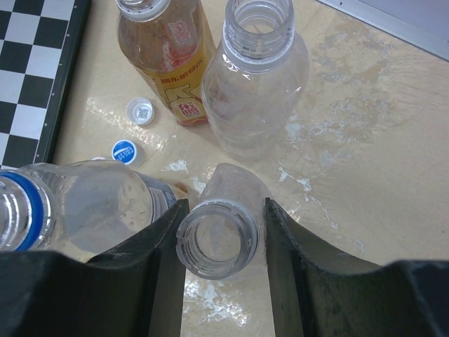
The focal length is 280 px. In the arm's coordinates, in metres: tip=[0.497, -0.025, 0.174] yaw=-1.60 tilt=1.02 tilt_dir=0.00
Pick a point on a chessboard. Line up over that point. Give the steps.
Chessboard: pixel (41, 31)
Where the gripper would land: (227, 205)
Error right in the image ≈ -0.224 m
Error up in the image ≈ 0.203 m
Image right, in the arm's axes = (cos(yaw), sin(yaw)) = (cos(-1.60), sin(-1.60)) = (-0.029, -1.000)
Image up, in the arm's axes = (-sin(yaw), cos(yaw)) = (1.000, -0.029)
Move = error right × image right + error up × image up = -0.224 × (-0.029, -1.000) + 0.203 × (1.000, -0.029) = (0.209, 0.218) m
Target = tip + move = (0.497, -0.025) + (0.209, 0.218) = (0.706, 0.193) m
Length of the move = √(0.209² + 0.218²) = 0.302 m
Lined up already (within 0.02 m)? 0.302 ≥ 0.02, so no
